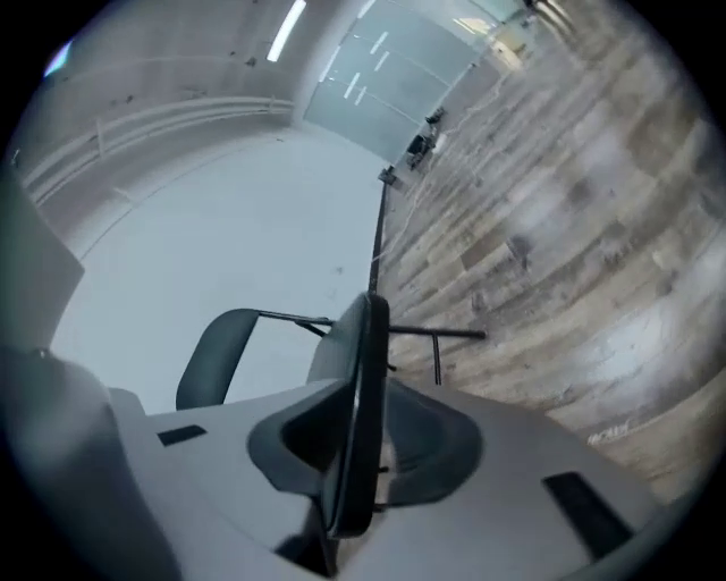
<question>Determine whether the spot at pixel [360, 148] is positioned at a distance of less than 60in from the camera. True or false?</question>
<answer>false</answer>
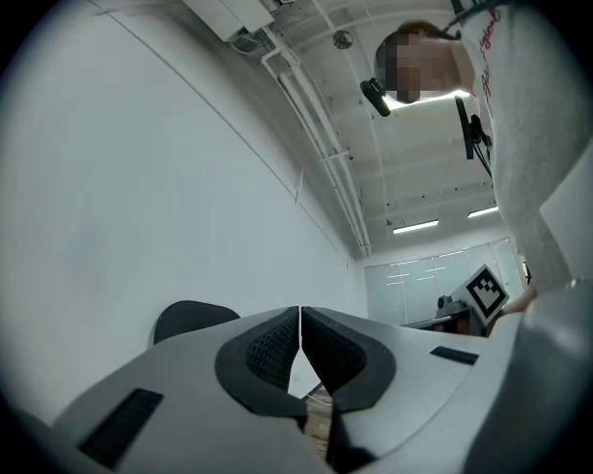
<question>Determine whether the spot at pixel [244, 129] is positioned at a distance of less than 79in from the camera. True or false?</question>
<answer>true</answer>
